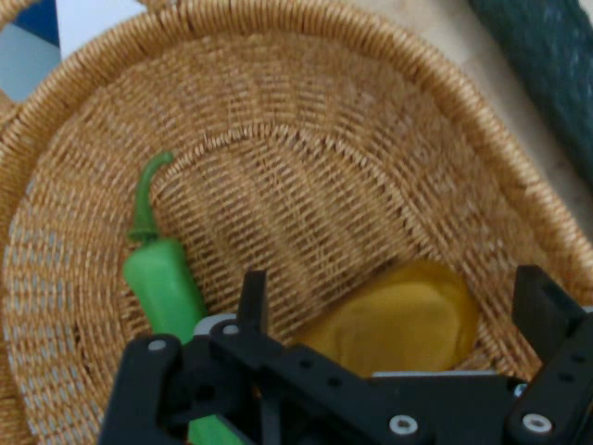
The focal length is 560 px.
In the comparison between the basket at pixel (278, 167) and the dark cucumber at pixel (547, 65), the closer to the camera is the dark cucumber.
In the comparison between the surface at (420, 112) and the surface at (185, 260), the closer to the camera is the surface at (420, 112).
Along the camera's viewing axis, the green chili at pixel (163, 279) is 0.27 m out.
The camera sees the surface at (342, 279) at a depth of 0.28 m.
